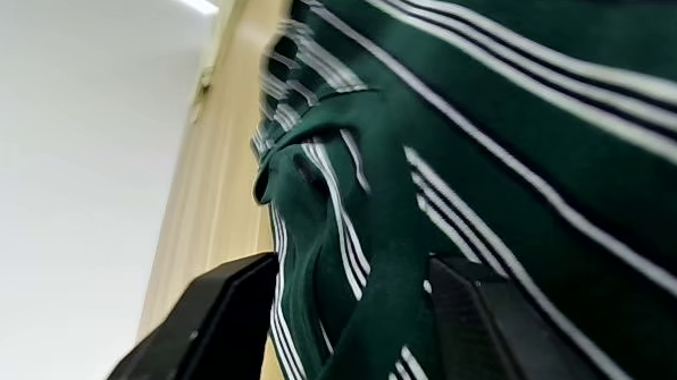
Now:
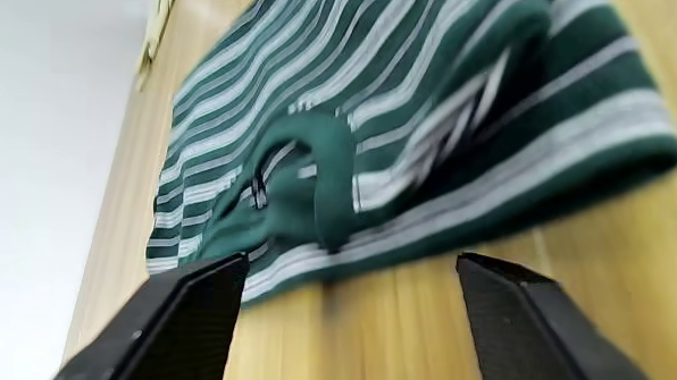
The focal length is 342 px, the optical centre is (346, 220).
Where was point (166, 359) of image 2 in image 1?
on the gripper
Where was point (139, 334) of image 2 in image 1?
on the gripper
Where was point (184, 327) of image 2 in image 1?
on the gripper
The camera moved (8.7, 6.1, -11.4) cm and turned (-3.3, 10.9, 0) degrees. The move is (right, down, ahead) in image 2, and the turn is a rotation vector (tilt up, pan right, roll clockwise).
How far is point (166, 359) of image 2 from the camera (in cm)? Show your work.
Match in image 1: it moves with the camera, so can't triangulate
Depth by eye ~ 6.1 cm
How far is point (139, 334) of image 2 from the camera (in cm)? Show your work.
Match in image 1: it moves with the camera, so can't triangulate
Depth by eye ~ 5.8 cm
